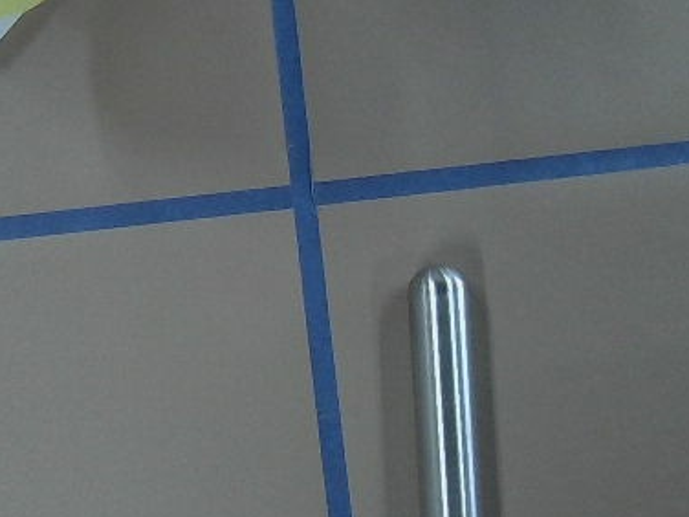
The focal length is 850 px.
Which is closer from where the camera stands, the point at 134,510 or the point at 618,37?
the point at 134,510

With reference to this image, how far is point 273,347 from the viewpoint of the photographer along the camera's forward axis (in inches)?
14.02

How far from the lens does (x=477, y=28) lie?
37.1 centimetres

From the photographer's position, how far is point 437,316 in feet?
1.138

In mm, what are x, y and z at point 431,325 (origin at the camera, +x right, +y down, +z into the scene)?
(35, 27, 347)

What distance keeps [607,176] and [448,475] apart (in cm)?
14.2

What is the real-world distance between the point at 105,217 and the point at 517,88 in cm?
18.2

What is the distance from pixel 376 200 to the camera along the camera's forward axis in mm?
363

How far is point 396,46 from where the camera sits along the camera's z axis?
36.7 centimetres

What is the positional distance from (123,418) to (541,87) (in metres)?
0.224

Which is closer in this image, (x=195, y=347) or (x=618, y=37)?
(x=195, y=347)

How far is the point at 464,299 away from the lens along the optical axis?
0.350m

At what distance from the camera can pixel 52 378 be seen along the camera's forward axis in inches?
13.63

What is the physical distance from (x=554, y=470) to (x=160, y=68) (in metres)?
0.236

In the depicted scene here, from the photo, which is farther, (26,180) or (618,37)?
(618,37)

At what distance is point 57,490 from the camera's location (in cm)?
34.4

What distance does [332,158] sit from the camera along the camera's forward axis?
362 millimetres

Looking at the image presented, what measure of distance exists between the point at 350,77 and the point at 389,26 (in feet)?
0.089

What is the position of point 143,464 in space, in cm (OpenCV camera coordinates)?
(-8.4, 8.6, 34.8)

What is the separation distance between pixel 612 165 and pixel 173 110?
18.7cm

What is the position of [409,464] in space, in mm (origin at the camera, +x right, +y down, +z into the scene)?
(27, 87, 360)
